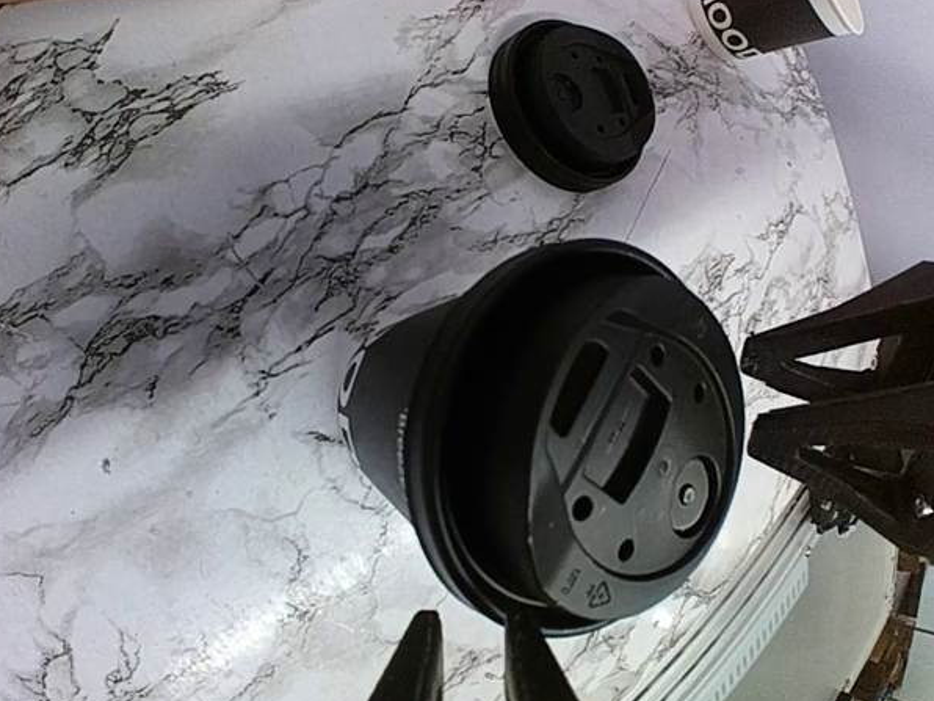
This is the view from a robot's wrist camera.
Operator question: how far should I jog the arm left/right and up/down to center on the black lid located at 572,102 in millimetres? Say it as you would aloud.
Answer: forty-six millimetres to the right and one hundred millimetres up
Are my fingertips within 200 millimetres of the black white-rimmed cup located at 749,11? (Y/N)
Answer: N
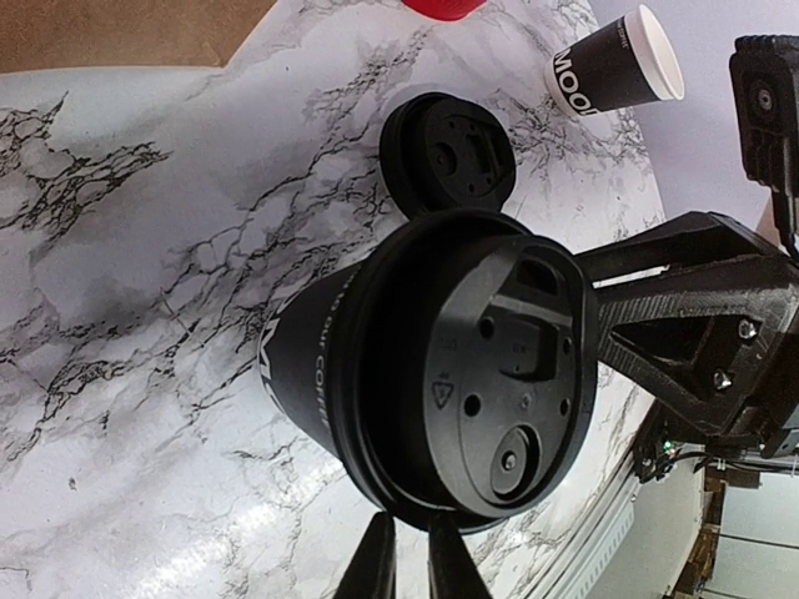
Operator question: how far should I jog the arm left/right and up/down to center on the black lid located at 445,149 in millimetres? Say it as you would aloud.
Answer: nineteen millimetres to the right and seventy-five millimetres up
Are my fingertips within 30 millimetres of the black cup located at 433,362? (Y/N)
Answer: N
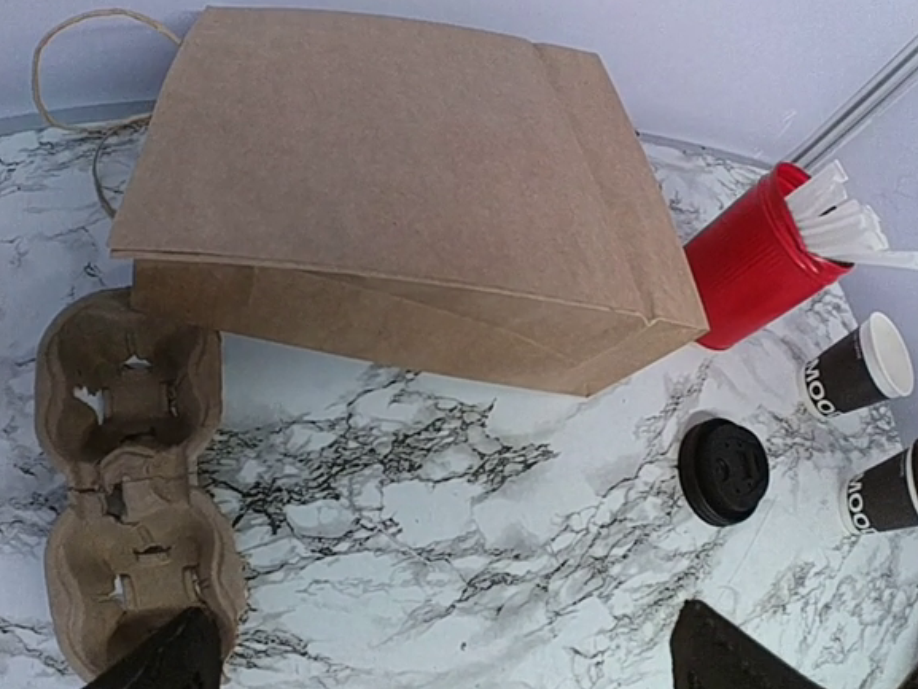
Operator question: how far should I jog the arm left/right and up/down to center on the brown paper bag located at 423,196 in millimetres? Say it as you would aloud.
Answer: eight millimetres to the left and fifty-eight millimetres up
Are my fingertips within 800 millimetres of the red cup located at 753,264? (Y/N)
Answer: Y
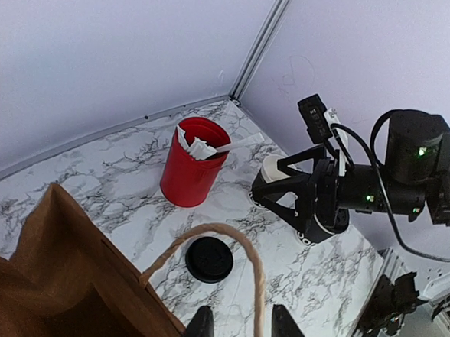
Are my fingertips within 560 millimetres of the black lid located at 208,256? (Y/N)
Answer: Y
